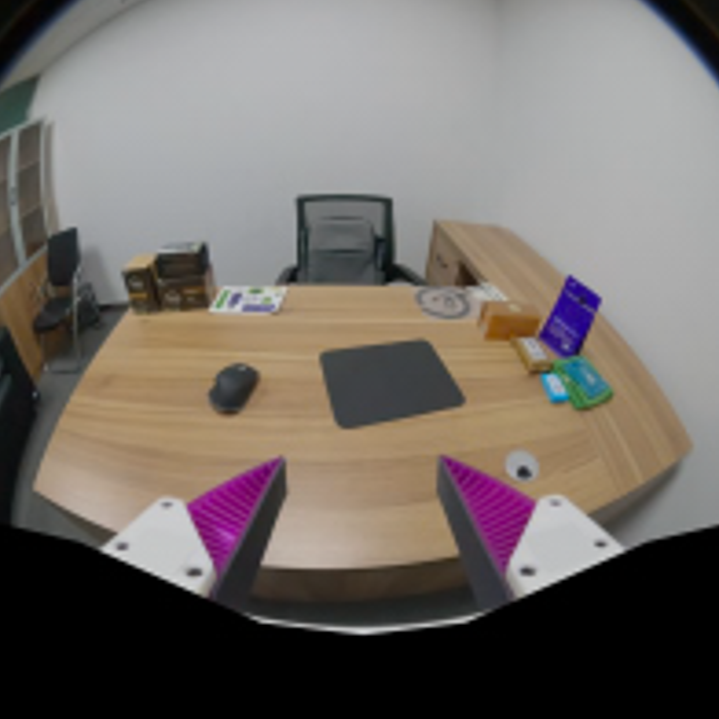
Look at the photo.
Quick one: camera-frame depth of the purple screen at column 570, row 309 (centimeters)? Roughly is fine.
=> 69
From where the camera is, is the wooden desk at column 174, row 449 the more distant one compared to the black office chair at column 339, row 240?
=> No.
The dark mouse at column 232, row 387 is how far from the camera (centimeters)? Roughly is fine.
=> 54
